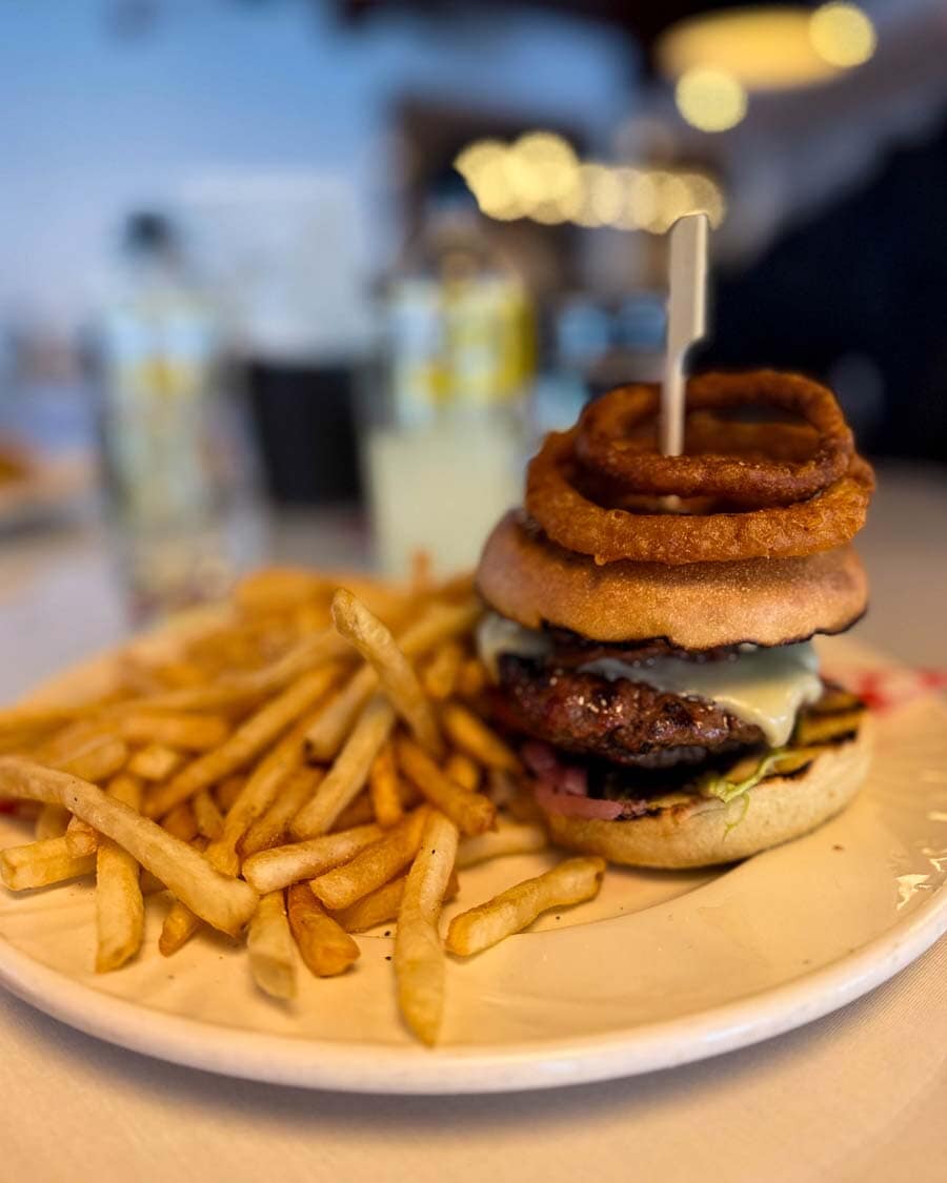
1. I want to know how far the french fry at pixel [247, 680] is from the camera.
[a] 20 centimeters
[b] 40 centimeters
b
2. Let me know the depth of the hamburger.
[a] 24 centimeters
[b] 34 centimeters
b
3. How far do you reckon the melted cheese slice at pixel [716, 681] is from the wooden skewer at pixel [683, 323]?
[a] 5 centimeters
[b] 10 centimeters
b
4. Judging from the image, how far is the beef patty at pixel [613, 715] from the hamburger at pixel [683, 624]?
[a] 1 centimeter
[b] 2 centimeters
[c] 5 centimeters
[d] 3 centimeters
d
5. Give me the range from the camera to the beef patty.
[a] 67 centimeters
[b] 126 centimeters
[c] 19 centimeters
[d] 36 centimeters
d
